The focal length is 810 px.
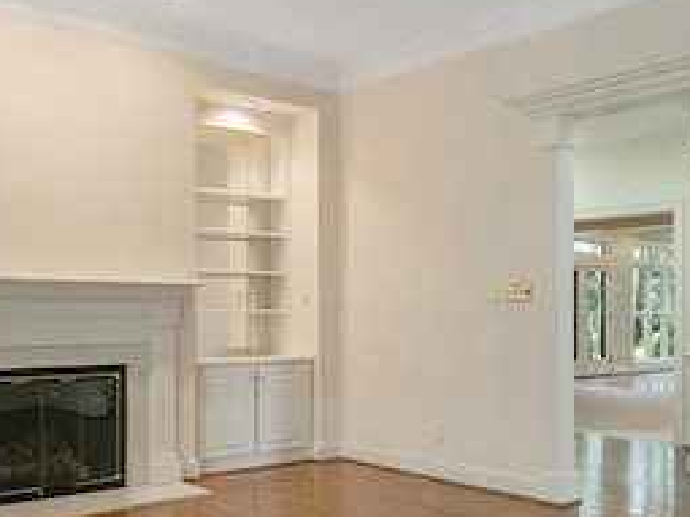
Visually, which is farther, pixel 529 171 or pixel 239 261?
pixel 239 261

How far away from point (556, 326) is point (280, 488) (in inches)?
85.7

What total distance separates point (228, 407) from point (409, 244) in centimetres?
186

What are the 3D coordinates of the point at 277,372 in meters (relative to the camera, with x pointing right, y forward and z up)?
(-0.54, 6.43, -0.92)

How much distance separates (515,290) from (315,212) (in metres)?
1.97

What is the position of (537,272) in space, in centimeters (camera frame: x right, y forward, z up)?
(125, 527, -10)

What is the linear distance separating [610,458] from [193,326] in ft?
11.9

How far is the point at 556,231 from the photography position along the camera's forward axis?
5191mm

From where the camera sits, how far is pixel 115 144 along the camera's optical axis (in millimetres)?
5663

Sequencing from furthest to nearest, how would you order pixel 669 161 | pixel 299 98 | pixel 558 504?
pixel 669 161 > pixel 299 98 > pixel 558 504

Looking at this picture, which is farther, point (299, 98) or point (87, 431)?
point (299, 98)

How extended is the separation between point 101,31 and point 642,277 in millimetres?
13283

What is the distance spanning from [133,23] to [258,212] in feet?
6.39

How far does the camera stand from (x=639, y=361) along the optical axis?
16.5 meters

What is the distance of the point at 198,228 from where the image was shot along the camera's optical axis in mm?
6576

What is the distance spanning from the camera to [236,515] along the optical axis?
4798 millimetres

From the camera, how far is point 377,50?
6419mm

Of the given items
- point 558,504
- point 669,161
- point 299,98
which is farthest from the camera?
point 669,161

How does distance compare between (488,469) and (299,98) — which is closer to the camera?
(488,469)

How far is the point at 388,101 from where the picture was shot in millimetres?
6488

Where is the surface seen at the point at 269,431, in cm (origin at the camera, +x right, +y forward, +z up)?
(-60, 634, -139)

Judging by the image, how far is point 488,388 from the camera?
5.54 meters

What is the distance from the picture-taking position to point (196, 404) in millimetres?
5946
